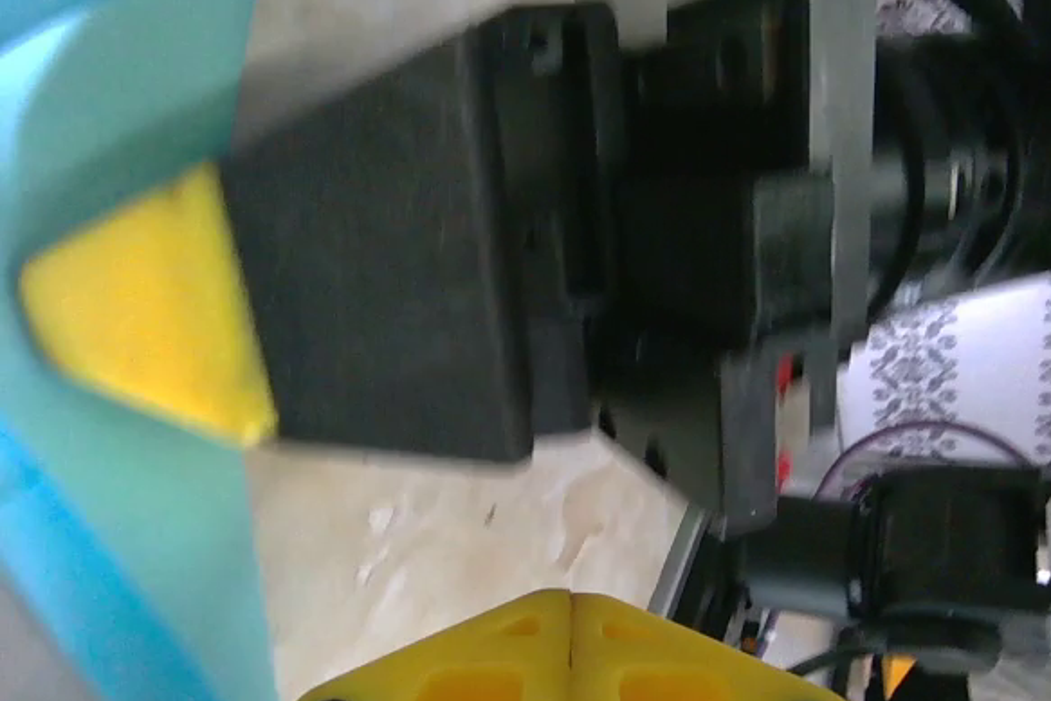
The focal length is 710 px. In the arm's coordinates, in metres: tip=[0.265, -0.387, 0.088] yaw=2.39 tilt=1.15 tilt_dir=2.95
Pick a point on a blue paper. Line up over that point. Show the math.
Blue paper: at (118, 94)
Spot straight below the gripper: (221, 566)
Offset right in the picture ~ -0.022 m
Offset up in the picture ~ 0.078 m
Picture right, in the arm's axes = (cos(yaw), sin(yaw)) = (cos(2.39), sin(2.39)) = (-0.731, 0.683)
Picture up, in the arm's axes = (-sin(yaw), cos(yaw)) = (-0.683, -0.731)
Move = offset right * picture right + offset up * picture up = -0.022 * (-0.731, 0.683) + 0.078 * (-0.683, -0.731) = (-0.037, -0.072) m
Target = tip + move = (0.265, -0.387) + (-0.037, -0.072) = (0.228, -0.459) m
Distance to move = sqrt((-0.037)**2 + (-0.072)**2) = 0.081 m
Lined up before moving (within 0.02 m)? 0.081 >= 0.02, so no
